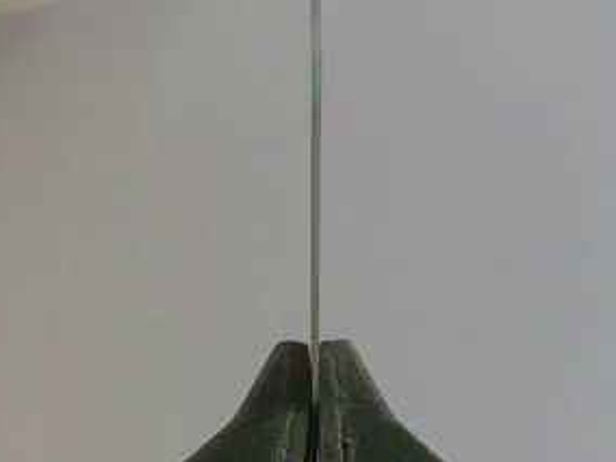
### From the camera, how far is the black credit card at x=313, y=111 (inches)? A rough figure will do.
It's 26in away.

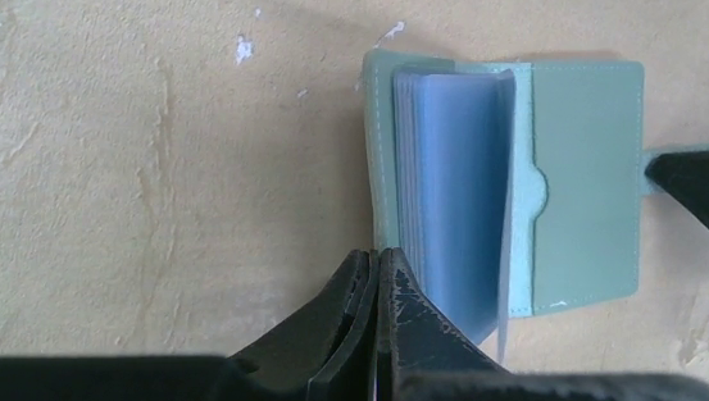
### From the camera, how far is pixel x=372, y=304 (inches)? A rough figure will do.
It's 4in away.

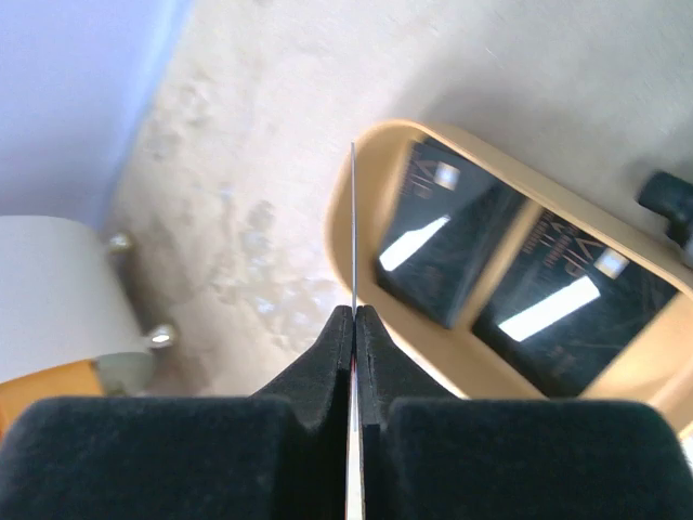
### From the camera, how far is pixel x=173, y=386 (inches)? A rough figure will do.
It's 22in away.

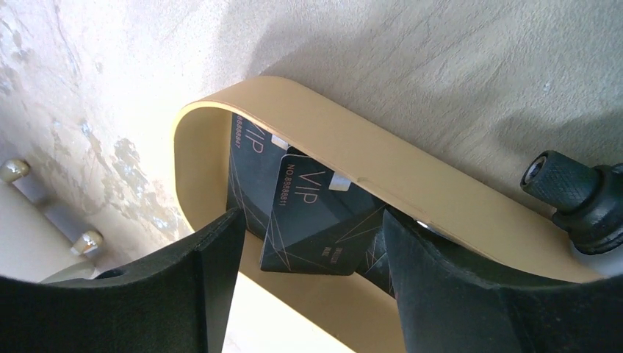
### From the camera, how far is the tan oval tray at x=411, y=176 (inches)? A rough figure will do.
It's 4in away.

